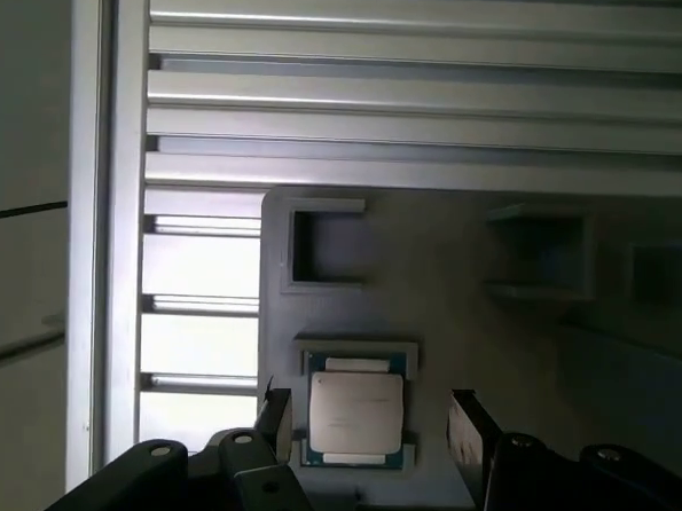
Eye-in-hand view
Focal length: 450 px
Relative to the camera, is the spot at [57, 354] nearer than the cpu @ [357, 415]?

No.

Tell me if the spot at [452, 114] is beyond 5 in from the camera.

Yes.

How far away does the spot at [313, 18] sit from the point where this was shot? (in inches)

The estimated depth of the spot at [313, 18] from the camera is 8.7 in.

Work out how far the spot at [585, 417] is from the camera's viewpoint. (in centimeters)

The spot at [585, 417] sits 22.0 cm from the camera.

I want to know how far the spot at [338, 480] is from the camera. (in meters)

Looking through the camera, the spot at [338, 480] is about 0.218 m away.

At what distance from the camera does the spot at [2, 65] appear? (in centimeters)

Looking through the camera, the spot at [2, 65] is about 103.9 cm away.

